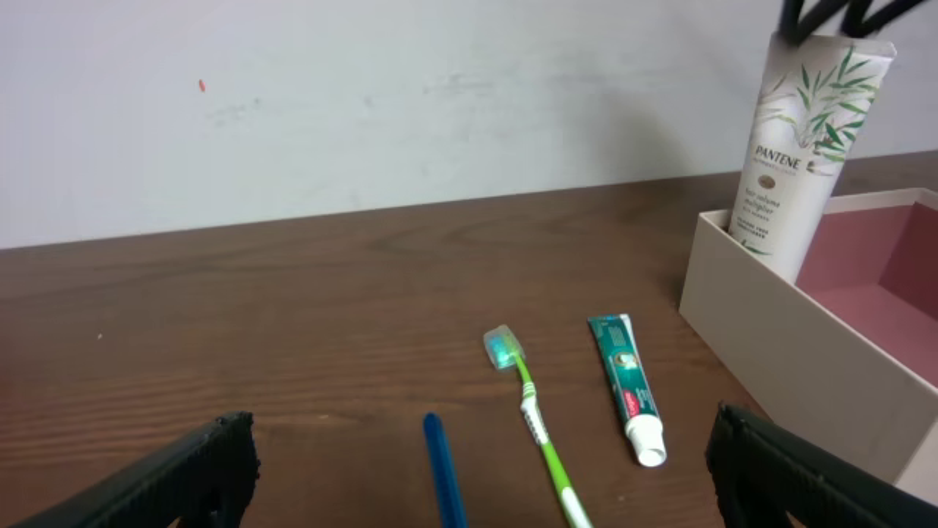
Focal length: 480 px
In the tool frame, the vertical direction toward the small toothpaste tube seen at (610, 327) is down.
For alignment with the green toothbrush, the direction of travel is right.
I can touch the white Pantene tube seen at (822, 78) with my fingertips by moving 19.3 cm to the right, 5.0 cm up and 20.9 cm forward.
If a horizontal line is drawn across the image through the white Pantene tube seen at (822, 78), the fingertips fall below it.
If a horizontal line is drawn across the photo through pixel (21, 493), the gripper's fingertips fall above it.
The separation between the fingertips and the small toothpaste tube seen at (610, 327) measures 29.2 cm.
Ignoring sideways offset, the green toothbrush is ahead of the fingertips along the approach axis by 22.8 cm.
